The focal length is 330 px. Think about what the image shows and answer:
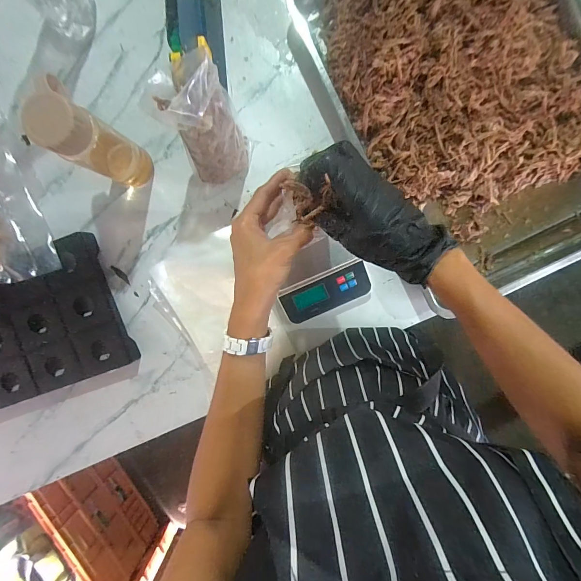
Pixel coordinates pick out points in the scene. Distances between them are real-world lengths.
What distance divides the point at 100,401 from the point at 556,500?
67.7 centimetres

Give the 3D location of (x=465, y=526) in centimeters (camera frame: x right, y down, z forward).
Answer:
(8.7, 11.7, 16.6)

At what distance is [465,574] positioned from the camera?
0.476 feet

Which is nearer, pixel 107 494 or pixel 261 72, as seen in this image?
pixel 261 72

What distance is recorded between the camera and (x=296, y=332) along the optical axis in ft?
1.951

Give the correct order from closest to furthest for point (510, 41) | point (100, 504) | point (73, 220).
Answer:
point (510, 41) < point (73, 220) < point (100, 504)

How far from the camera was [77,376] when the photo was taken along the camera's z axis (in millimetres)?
608

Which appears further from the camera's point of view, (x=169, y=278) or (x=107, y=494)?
(x=107, y=494)

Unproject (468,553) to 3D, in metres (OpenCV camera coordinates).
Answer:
(0.082, 0.121, 0.154)

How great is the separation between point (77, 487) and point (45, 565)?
0.214 metres

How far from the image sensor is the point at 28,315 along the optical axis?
23.60 inches

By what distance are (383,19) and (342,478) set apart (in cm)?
63.3

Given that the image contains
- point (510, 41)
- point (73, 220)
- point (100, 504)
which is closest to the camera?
point (510, 41)

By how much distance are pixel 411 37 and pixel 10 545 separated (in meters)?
1.623

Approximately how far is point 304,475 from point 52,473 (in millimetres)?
671

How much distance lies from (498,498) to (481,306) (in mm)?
140

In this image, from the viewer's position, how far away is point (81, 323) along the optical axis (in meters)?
0.593

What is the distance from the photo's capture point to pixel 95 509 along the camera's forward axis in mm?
1178

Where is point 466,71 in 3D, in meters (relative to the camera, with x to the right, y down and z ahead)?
(0.271, -0.337, 0.514)

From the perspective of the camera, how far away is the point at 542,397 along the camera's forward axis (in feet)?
0.866

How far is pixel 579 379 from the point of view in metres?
0.261

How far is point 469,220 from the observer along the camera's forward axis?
56.3 cm
